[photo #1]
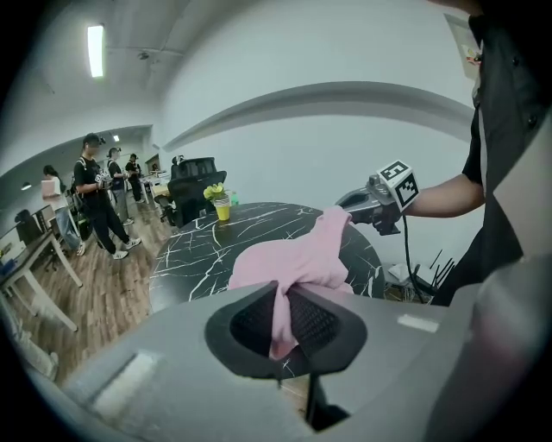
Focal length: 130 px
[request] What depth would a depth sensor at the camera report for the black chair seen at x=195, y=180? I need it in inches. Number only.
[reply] 35
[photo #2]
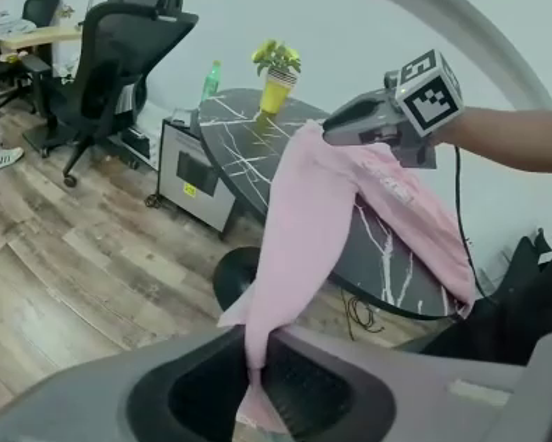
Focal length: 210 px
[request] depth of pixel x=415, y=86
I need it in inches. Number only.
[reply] 8
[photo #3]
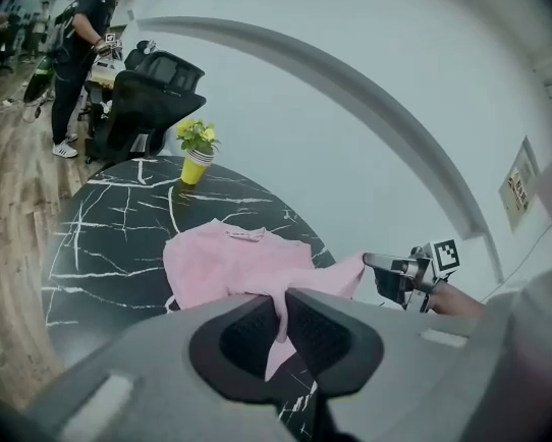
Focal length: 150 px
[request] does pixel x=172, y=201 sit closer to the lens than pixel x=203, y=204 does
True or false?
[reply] true
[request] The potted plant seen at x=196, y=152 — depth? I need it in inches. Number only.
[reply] 13
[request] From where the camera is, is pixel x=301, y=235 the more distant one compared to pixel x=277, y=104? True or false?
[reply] false
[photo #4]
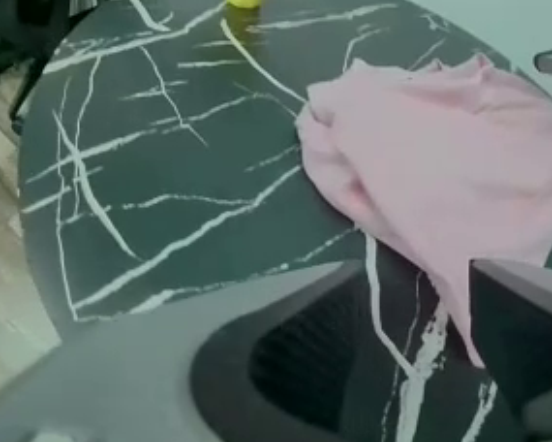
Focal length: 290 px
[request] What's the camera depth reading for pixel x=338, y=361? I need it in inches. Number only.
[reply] 4
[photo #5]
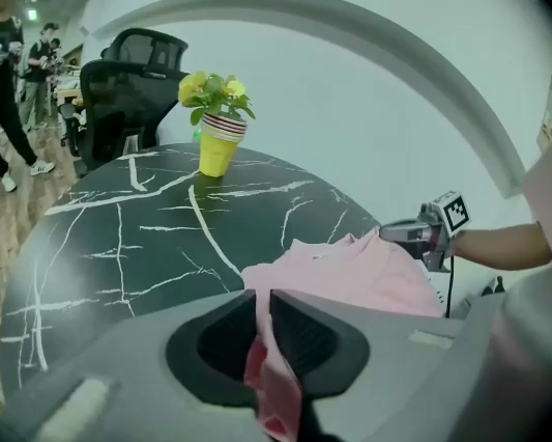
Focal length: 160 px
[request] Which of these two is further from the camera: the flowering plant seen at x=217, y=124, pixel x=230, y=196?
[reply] pixel x=230, y=196
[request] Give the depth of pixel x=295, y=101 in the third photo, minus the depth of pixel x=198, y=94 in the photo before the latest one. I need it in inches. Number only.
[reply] 22
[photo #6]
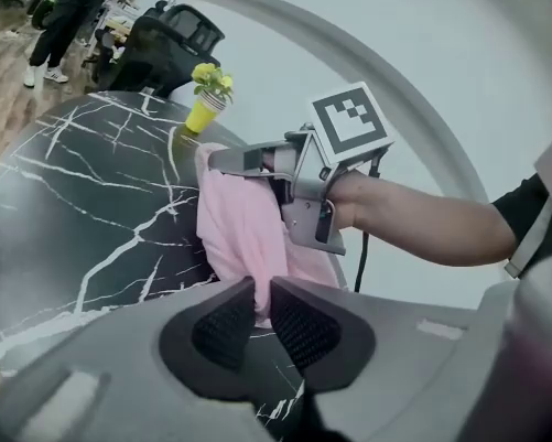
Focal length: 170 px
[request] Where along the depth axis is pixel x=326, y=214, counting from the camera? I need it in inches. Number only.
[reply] 7
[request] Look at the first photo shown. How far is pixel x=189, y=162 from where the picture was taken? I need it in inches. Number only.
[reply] 33
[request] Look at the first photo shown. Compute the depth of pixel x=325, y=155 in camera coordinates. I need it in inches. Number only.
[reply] 34
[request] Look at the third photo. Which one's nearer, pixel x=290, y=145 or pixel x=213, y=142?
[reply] pixel x=213, y=142
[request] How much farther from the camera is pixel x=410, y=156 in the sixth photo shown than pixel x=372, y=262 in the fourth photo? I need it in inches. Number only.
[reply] 21
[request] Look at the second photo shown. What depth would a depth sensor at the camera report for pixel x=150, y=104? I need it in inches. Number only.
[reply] 44
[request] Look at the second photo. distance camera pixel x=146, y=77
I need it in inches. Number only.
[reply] 32
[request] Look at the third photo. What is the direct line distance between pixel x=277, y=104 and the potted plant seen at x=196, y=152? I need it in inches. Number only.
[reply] 32
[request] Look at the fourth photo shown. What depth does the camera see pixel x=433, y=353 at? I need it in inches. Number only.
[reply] 7
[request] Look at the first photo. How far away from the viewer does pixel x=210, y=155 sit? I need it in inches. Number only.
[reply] 62
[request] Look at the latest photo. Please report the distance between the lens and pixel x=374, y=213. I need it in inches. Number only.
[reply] 7
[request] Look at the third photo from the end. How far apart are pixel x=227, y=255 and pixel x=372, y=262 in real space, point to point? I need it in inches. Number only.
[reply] 4
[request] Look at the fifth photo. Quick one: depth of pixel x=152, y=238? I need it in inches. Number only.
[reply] 5
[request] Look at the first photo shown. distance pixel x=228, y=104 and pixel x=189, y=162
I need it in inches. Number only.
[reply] 27
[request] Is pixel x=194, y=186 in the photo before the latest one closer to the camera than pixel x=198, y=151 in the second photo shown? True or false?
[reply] true
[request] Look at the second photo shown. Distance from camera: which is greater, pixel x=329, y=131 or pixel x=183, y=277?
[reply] pixel x=183, y=277
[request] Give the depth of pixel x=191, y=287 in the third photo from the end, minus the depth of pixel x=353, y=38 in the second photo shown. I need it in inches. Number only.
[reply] -25
